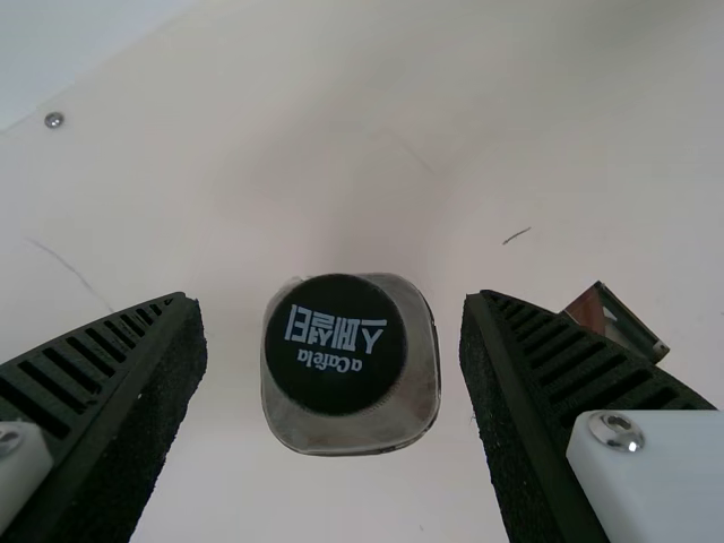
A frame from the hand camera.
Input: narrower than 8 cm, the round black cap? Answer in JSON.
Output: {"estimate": true}
